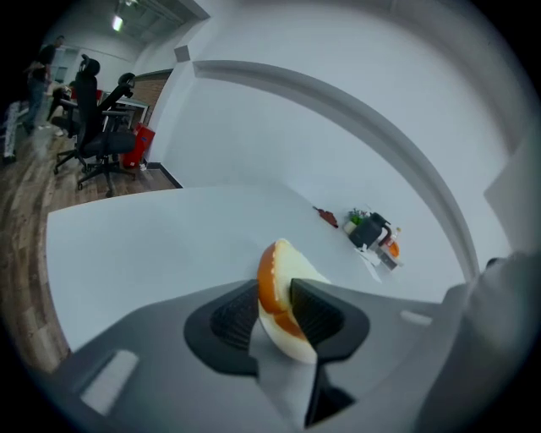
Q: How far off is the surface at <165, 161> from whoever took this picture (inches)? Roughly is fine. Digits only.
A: 51
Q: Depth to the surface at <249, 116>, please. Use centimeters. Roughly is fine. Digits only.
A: 86
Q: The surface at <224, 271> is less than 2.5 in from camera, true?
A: no
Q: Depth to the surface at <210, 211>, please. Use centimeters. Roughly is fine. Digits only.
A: 19
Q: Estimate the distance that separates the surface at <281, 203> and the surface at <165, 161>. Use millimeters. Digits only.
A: 1780
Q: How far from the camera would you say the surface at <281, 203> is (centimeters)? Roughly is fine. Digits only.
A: 46
